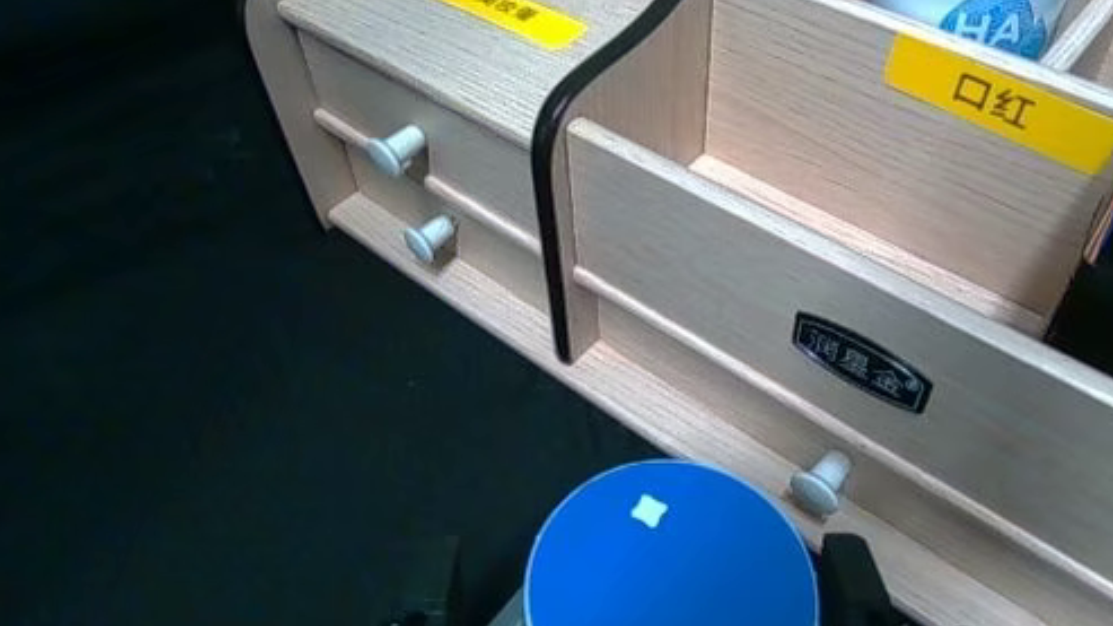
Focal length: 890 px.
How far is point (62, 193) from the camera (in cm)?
32.8
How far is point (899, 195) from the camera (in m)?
0.22
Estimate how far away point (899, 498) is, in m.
0.20
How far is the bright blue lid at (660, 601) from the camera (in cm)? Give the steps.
Actual span ≈ 5.3 cm
Endpoints: (524, 601), (816, 601)
Span in the image = 816 - 524 = 292 px
Depth = focal length * actual span / span in the image = 890 * 5.3 / 292 = 16.2 cm
